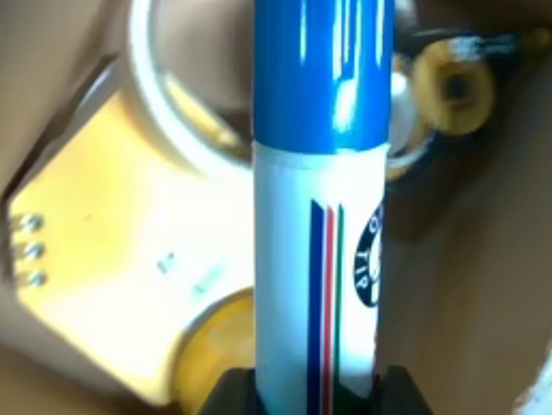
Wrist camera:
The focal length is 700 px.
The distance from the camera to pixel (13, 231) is 8 in.
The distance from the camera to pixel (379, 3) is 3 in.
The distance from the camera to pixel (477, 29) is 9 in.
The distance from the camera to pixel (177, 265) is 8 in.
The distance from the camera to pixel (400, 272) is 10 in.
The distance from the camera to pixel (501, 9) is 9 in.
